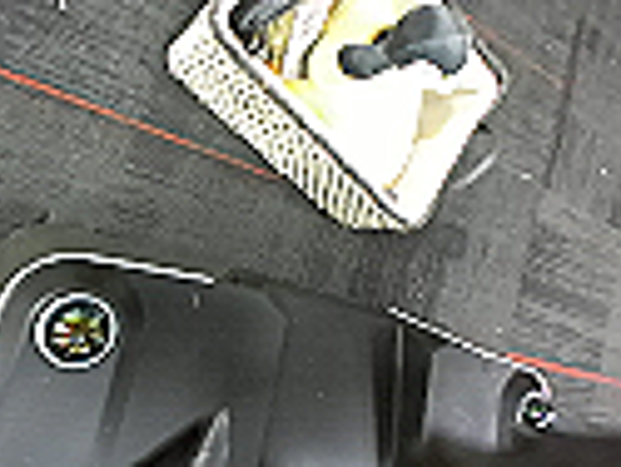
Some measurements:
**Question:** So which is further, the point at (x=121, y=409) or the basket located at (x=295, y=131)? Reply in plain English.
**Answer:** When the point at (x=121, y=409) and the basket located at (x=295, y=131) are compared by camera distance, the farther is the basket located at (x=295, y=131).

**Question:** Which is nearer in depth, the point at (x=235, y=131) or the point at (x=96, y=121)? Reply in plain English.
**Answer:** Of the point at (x=235, y=131) and the point at (x=96, y=121), the shallower in depth is the point at (x=96, y=121).

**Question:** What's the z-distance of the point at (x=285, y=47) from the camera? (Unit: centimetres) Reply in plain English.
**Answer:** The photo places the point at (x=285, y=47) at a depth of 52 cm.

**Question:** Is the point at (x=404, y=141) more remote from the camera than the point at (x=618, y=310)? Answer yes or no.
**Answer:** No

